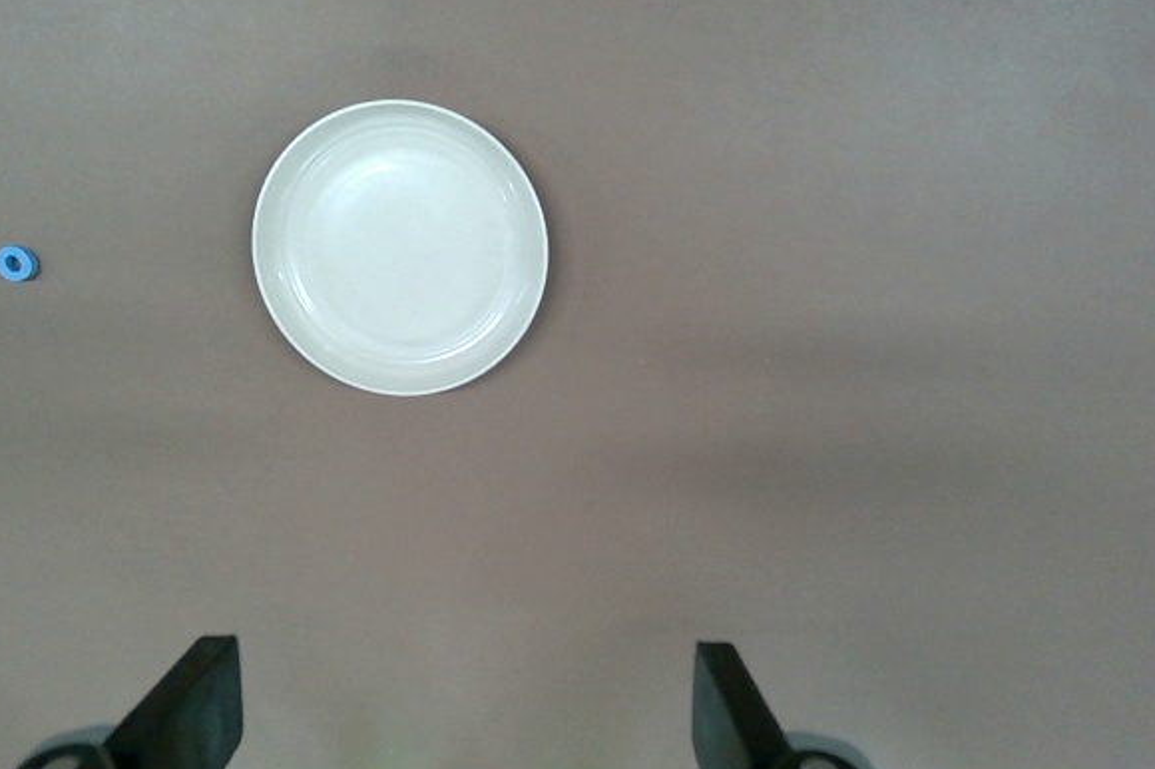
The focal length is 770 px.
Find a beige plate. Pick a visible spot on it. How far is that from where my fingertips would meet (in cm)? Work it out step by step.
Where the fingertips would meet: pixel (474, 658), depth ≈ 16.4 cm
Beige plate: pixel (401, 248), depth ≈ 53.6 cm
Ahead = object depth − fingertip depth = 53.6 − 16.4 = 37.2 cm
Right of the fingertips ≈ -7.5 cm
Down from the fingertips ≈ -15.0 cm
Total distance = √(ahead² + right² + down²) = √(37.2² + (-7.5)² + (-15.0)²) = 40.8 cm
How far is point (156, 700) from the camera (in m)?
0.12
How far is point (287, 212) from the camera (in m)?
0.52
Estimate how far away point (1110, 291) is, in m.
0.55
